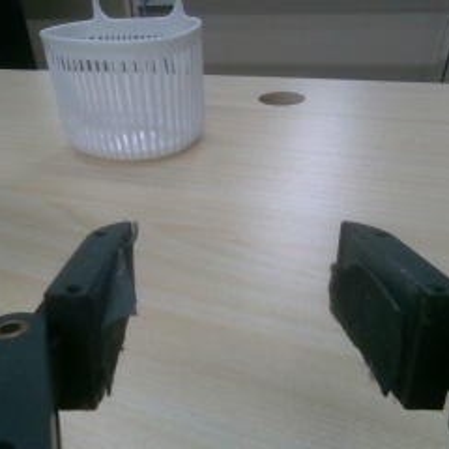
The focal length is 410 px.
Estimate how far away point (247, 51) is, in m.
1.619
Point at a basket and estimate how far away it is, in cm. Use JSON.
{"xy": [124, 62], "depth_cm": 28.1}
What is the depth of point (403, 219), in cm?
24.8
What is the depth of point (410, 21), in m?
1.372
